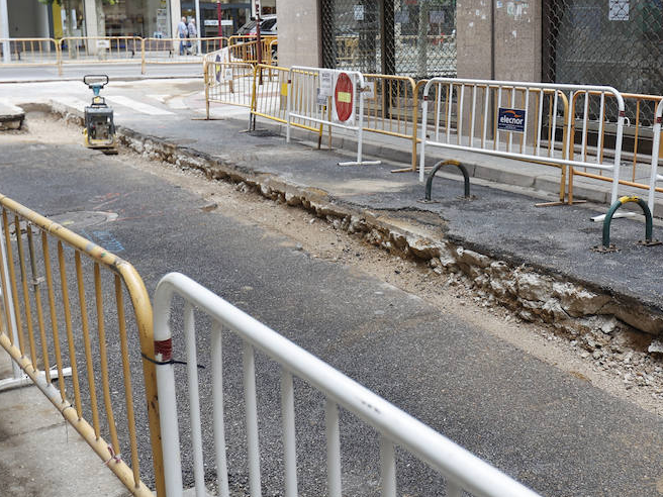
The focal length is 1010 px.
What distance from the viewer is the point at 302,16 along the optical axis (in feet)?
63.0

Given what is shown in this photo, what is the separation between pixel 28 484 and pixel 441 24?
12072 millimetres

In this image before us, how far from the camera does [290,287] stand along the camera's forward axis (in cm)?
755

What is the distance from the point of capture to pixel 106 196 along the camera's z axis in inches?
459

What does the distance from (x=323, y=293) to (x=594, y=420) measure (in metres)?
2.80

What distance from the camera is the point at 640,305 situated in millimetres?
6012

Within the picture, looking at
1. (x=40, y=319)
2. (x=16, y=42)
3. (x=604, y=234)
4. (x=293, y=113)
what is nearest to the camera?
(x=40, y=319)

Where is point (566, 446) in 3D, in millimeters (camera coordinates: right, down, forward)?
(1109, 938, 4678)

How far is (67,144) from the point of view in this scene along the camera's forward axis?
16.7 m

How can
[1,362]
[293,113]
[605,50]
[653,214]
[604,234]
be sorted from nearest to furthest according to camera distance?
1. [1,362]
2. [604,234]
3. [653,214]
4. [605,50]
5. [293,113]

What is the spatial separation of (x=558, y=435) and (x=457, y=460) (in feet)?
10.5

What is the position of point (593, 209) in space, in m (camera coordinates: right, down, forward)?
(2.42, -0.36, 9.10)

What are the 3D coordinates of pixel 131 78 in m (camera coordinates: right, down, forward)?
(-6.21, -5.36, 32.30)

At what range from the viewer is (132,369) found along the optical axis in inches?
229

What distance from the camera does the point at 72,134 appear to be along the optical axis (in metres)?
18.3

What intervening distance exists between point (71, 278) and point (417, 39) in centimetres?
912

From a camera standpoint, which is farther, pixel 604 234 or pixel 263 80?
pixel 263 80

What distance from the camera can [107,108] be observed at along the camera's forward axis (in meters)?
16.1

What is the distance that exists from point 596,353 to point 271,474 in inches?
98.6

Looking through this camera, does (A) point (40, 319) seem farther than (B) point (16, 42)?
No

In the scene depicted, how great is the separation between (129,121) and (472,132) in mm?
9409

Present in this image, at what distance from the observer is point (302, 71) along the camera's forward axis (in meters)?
14.5

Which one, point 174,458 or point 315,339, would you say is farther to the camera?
point 315,339
